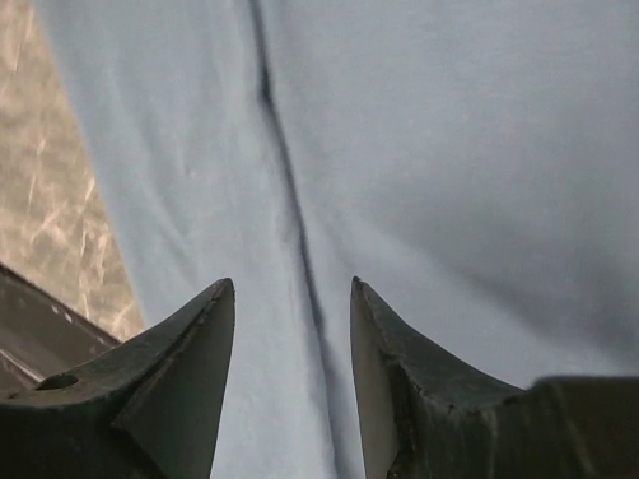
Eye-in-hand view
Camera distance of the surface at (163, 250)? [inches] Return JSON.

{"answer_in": 9.8}

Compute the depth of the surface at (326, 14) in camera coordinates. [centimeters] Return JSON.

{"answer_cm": 17.4}

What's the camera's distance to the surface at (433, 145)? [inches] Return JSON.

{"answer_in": 6.9}

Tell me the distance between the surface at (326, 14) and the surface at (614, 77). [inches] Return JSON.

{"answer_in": 3.7}

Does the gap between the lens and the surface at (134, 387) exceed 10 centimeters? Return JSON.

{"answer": false}

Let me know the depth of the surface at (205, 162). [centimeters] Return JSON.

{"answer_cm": 21.9}

